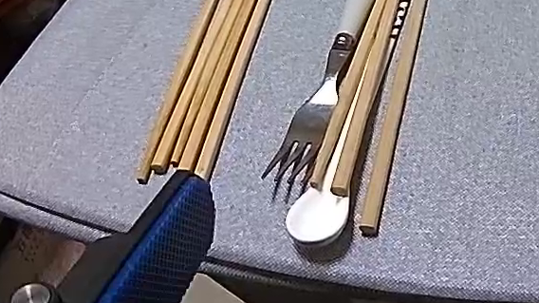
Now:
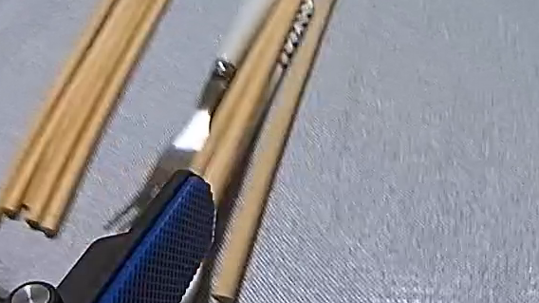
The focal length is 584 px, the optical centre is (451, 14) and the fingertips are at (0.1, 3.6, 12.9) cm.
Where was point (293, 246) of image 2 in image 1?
[420, 186]
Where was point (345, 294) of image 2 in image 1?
[466, 223]
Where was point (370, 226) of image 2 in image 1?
[482, 169]
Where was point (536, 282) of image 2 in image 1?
out of view
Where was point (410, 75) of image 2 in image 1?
[502, 47]
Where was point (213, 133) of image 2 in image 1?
[341, 97]
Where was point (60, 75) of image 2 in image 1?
[185, 48]
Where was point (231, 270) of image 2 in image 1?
[370, 206]
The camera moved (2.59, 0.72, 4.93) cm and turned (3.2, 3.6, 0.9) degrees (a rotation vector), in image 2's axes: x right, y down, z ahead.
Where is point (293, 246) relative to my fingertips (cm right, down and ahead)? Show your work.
Same point in image 1: (420, 186)
Lens distortion: too large to triangulate
Depth by eye ≈ 17.6 cm
Right of the camera ≈ -5.2 cm
Down from the camera ≈ 7.6 cm
From the fingertips = (right, down, depth) - fingertips = (-5.2, 7.6, 17.6) - (0.1, 3.6, 12.9) = (-5.3, 4.0, 4.7) cm
Between the fingers? no
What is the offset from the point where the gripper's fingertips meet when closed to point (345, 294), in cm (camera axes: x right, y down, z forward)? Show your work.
Same point in image 1: (466, 223)
Lens distortion: too large to triangulate
Depth by eye ≈ 16.1 cm
Right of the camera ≈ -3.2 cm
Down from the camera ≈ 8.5 cm
From the fingertips = (right, down, depth) - fingertips = (-3.2, 8.5, 16.1) - (0.1, 3.6, 12.9) = (-3.3, 4.9, 3.2) cm
Between the fingers? no
